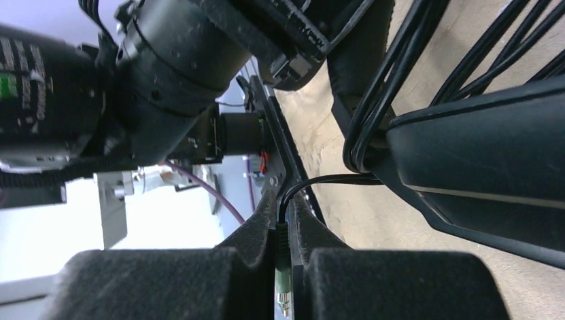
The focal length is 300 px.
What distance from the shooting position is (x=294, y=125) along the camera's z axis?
362 millimetres

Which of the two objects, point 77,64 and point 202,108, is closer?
point 77,64

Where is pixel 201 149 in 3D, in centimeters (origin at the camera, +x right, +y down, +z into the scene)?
(-10.0, -1.3, 36.8)

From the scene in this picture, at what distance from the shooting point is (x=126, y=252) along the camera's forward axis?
0.034 metres

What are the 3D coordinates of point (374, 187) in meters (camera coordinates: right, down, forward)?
(0.073, 0.022, 0.230)

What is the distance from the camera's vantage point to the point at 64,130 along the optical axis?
0.129 metres

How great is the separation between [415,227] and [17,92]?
218 mm

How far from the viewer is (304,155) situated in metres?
0.343

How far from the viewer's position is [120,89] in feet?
0.500

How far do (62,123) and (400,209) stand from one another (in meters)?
0.201

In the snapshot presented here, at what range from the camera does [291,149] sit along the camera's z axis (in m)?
0.370

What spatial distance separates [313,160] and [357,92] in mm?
177

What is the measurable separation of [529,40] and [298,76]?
0.093 meters

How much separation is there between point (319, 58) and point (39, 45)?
0.389 feet

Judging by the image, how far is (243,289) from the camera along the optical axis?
42 mm

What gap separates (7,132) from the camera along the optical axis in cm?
11.5

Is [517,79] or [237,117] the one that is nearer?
[517,79]

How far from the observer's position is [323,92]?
295mm

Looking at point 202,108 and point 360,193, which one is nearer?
point 202,108

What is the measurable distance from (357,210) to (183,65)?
7.12 inches

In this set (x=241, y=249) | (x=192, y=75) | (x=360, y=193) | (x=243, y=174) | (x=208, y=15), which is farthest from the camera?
(x=243, y=174)

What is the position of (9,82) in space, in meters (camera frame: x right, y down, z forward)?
(-0.100, -0.029, 0.110)

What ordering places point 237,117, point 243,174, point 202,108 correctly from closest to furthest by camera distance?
point 202,108 → point 237,117 → point 243,174
